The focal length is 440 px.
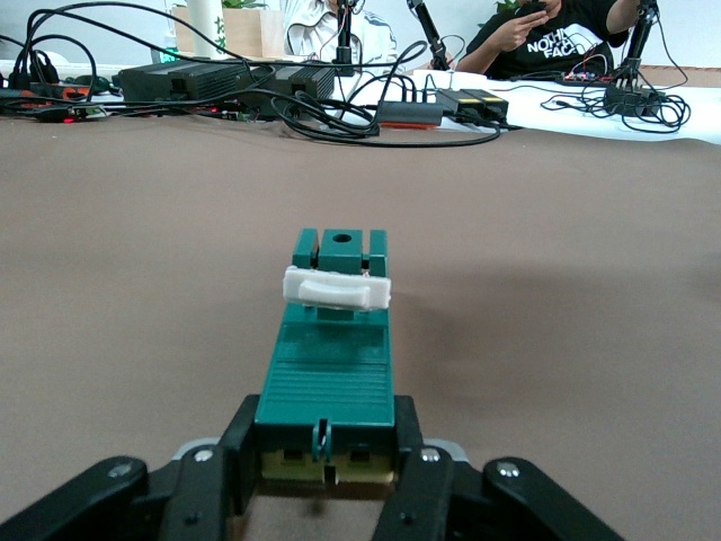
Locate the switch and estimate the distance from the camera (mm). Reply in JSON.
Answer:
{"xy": [330, 372], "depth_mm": 148}

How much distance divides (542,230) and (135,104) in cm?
58.9

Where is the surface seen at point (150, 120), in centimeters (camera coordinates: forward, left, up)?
(60.6, 29.9, 21.7)

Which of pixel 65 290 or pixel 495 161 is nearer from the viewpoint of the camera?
pixel 65 290

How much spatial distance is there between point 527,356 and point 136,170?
0.394 m

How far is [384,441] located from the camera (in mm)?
132

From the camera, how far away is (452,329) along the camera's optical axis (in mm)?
218

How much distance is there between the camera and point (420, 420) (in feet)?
0.552

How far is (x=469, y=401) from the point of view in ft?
0.582

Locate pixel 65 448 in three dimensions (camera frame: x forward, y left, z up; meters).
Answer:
(0.154, 0.106, -0.061)

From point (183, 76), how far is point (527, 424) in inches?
27.11

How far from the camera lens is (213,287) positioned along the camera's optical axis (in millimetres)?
246

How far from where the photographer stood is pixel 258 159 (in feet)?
1.508

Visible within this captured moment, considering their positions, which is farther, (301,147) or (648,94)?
(648,94)

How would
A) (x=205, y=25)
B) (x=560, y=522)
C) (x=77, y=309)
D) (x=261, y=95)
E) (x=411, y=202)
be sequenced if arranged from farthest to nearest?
(x=205, y=25)
(x=261, y=95)
(x=411, y=202)
(x=77, y=309)
(x=560, y=522)

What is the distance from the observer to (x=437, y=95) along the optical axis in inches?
29.57

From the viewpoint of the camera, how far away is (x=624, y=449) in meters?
0.159

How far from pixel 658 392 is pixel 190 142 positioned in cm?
50.6
